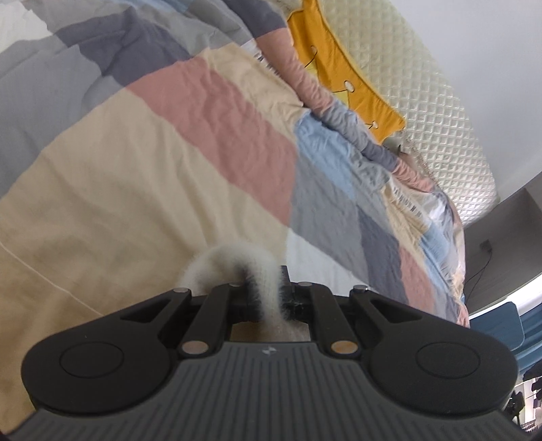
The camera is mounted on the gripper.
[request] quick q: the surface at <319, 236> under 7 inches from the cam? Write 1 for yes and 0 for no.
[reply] 0
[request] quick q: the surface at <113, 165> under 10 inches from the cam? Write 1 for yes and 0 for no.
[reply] 1
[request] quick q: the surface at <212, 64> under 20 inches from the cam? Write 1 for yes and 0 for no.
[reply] 1
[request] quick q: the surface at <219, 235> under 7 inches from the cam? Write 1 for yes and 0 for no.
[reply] 0
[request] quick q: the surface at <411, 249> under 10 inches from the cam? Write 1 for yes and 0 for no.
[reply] 0
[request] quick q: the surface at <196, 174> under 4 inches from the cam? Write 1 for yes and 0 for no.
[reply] 0
